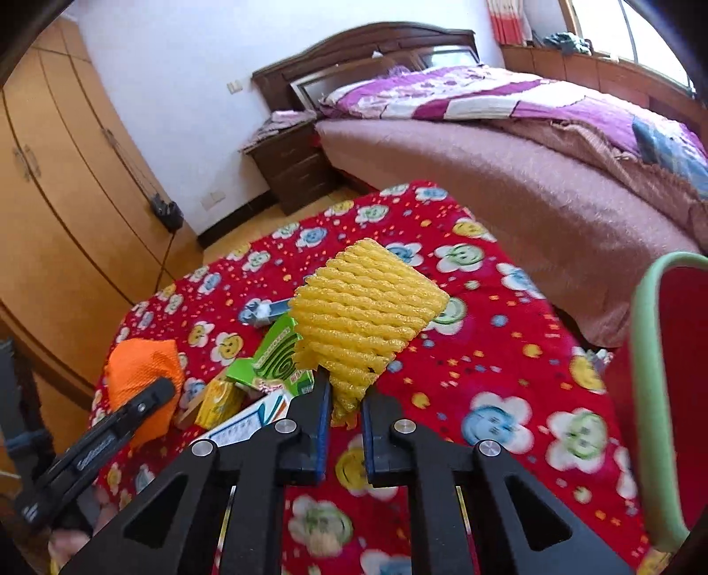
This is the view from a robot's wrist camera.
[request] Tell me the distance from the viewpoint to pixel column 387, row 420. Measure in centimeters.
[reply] Approximately 8.3 cm
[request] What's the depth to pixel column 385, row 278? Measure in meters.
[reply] Approximately 0.113 m
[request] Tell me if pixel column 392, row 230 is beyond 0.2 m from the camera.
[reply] Yes
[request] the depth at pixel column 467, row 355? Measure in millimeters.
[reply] Approximately 154 mm
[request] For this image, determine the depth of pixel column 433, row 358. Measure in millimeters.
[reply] Approximately 162 mm
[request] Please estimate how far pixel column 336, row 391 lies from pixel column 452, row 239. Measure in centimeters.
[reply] Approximately 17.9 cm
